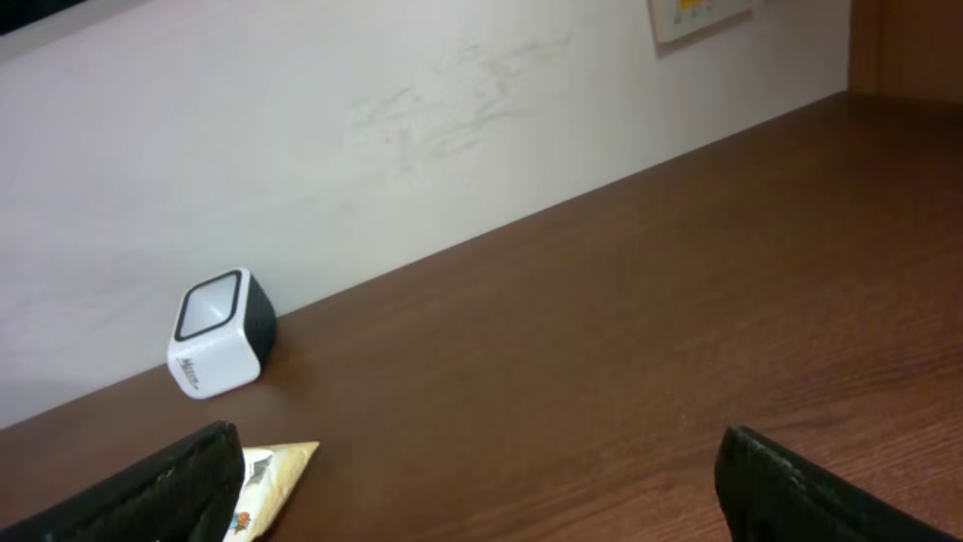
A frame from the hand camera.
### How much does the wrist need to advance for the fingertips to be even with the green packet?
Approx. 17.1cm

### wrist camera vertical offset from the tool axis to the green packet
18.5cm down

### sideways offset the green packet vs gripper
13.7cm to the left

